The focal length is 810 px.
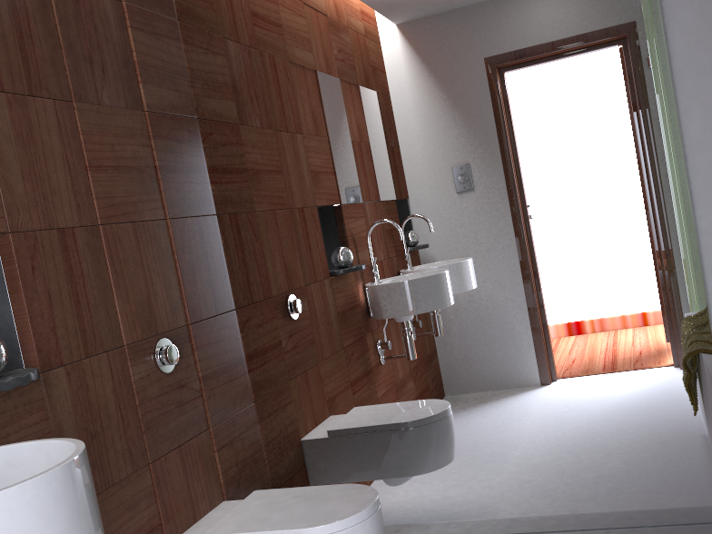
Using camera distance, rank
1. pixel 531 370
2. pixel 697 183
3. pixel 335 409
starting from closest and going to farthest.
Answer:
pixel 697 183 → pixel 531 370 → pixel 335 409

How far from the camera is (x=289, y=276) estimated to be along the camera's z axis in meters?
2.60

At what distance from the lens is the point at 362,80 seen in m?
2.46

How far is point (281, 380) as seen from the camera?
8.68 feet

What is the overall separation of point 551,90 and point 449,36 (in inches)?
13.3

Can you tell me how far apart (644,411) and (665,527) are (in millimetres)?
346

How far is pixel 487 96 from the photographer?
2342 mm

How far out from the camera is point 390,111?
2.44m

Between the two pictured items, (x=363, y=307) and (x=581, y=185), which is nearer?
(x=581, y=185)

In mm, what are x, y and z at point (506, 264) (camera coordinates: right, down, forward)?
(444, -7, 2373)

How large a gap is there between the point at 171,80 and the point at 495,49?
1.00 meters

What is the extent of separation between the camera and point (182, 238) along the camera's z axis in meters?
2.43

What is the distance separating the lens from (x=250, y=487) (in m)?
2.57

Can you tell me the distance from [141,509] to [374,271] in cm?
97

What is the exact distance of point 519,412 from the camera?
241 centimetres

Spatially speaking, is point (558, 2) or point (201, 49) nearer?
point (558, 2)

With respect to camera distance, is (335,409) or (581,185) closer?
(581,185)

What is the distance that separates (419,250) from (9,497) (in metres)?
1.52

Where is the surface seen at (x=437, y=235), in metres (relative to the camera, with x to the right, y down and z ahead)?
(0.25, -0.09, 2.43)

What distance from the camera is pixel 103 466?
194cm

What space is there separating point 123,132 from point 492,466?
57.5 inches

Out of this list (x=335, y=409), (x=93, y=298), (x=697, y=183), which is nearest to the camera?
(x=93, y=298)

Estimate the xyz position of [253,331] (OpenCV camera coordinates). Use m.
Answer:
(-0.34, 0.21, 2.66)
